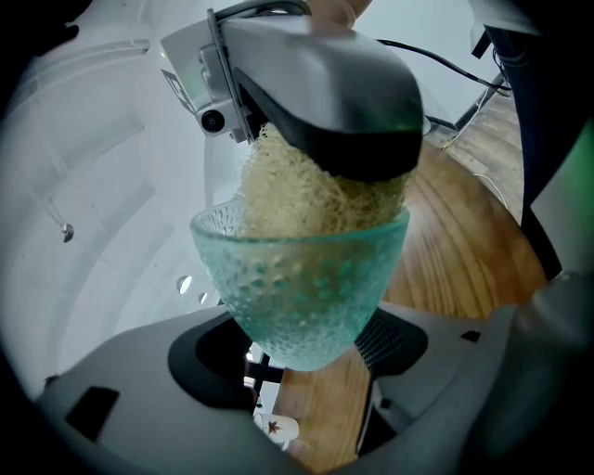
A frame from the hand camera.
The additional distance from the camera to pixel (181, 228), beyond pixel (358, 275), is 297.5 cm.
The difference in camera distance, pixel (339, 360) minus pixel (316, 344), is 18.3 cm.
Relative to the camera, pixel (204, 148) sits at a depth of 145.5 cm.
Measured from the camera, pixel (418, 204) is 23.9 cm away.
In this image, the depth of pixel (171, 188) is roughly 202.9 cm.
